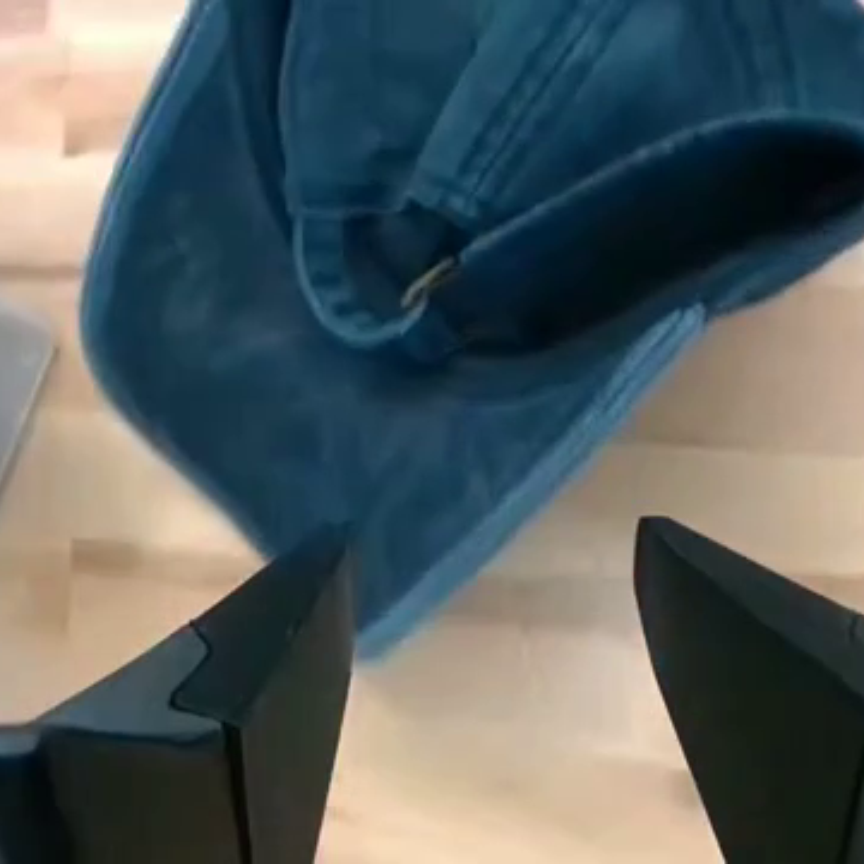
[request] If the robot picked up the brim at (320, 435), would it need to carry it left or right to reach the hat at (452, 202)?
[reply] right
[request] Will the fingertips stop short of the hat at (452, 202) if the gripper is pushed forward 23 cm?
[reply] no
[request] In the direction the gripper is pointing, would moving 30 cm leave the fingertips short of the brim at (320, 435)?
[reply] no
